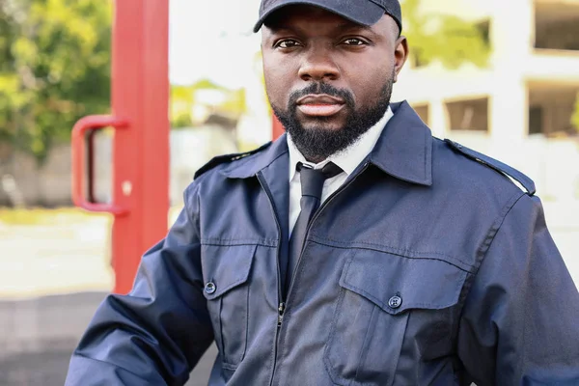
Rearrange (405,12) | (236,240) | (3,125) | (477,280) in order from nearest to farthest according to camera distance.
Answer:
(477,280) → (236,240) → (405,12) → (3,125)

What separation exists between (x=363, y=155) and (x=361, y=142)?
0.03 meters

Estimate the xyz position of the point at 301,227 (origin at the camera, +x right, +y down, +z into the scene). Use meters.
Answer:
(0.02, 0.07, 1.40)

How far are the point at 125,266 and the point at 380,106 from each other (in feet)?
4.30

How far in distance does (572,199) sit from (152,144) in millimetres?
1347

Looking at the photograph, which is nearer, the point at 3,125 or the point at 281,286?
the point at 281,286

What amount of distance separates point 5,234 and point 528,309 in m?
12.8

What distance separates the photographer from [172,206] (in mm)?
2400

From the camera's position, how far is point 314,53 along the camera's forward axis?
1.31 metres

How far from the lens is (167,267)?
152 cm

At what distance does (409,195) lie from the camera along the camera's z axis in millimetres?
1340

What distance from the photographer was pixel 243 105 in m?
2.41

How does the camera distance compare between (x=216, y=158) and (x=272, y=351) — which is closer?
(x=272, y=351)

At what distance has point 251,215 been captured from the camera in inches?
58.5

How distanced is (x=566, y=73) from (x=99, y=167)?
9572 mm

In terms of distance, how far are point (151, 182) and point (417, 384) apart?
1.35 m

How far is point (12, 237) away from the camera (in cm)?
1222

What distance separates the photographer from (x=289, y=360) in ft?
4.30

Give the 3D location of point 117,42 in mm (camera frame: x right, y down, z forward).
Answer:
(-558, -486, 2371)

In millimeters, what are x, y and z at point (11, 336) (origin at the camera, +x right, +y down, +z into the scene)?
(-2053, 1057, 5395)

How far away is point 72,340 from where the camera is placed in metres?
5.29

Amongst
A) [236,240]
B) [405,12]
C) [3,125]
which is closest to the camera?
[236,240]

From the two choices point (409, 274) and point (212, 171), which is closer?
point (409, 274)
